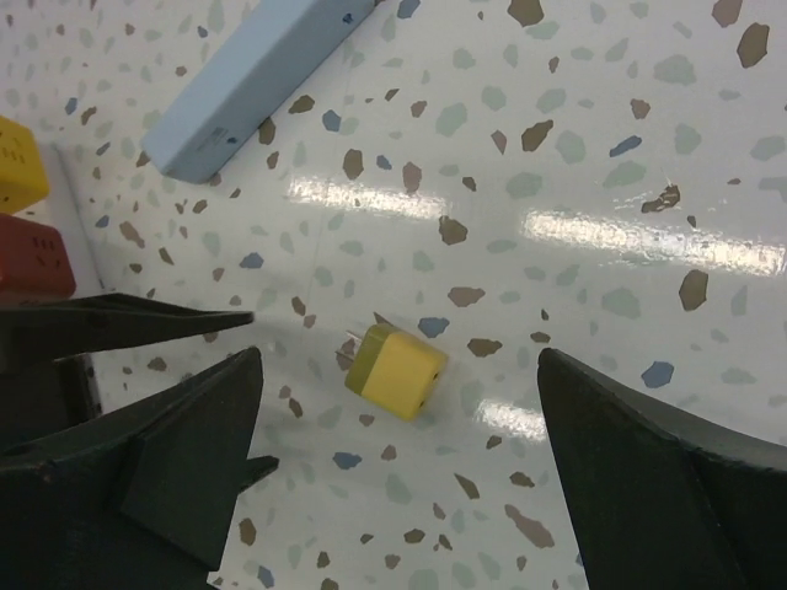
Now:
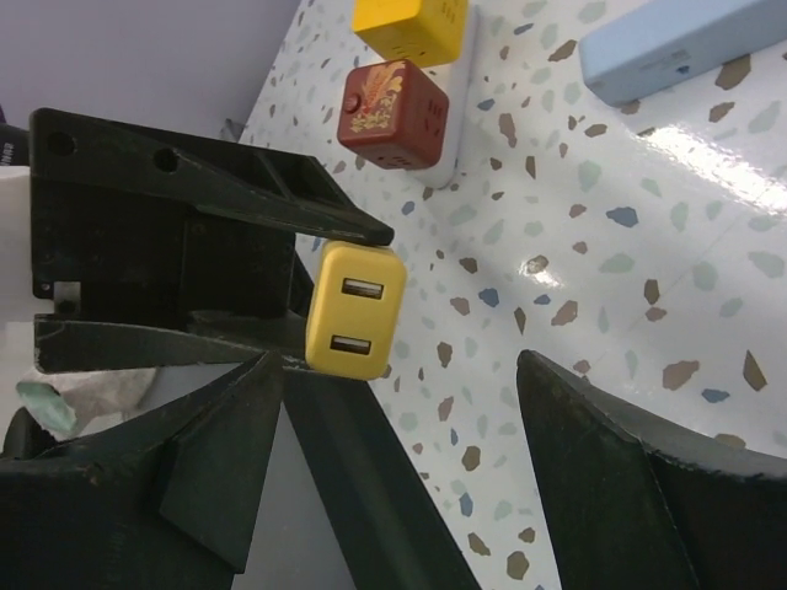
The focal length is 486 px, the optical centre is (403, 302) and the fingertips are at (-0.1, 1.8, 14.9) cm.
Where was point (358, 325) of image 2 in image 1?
out of view
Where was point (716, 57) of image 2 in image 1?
[248, 124]
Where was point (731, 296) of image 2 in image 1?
[345, 281]
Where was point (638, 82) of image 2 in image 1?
[206, 160]
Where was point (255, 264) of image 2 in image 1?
out of view
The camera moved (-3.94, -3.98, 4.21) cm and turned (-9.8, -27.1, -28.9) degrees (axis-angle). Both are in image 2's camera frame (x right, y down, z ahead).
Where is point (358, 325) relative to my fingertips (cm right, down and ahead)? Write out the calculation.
Match in image 1: out of view, so can't triangulate
Depth by eye ~ 14.6 cm
Right of the camera = (x - centre x) * depth / focal length = (358 - 403) * 14.6 / 486 = -1.4 cm
Down from the camera = (y - centre y) * depth / focal length = (325 - 302) * 14.6 / 486 = 0.7 cm
From the fingertips = (right, down, depth) - fingertips = (-1.4, 0.7, 14.6) - (-0.1, 1.8, 14.9) = (-1.3, -1.1, -0.3) cm
Is that point where the fingertips would close? maybe
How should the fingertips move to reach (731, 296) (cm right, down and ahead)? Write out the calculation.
Match in image 1: (345, 281)
Lens distortion: small
With the camera's turn undone = (345, 281) rotated by (9.8, 27.1, 28.9) degrees = (617, 228)
Disparity in x = 617 - 731 = -114 px
Pixels from centre = 617 - 403 = 214 px
Depth = (focal length * move right - pixels from centre * move ahead) / disparity = (486 * (-3.94) - 214 * 4.21) / (-114) = (-1914.84 - 900.94) / (-114) = -2815.78 / (-114) = 24.7 cm
Right of the camera ~ 17.0 cm
Down from the camera ~ -0.3 cm
From the fingertips = (right, down, depth) - fingertips = (17.0, -0.3, 24.7) - (-0.1, 1.8, 14.9) = (17.1, -2.1, 9.8) cm
Is that point where the fingertips would close? no
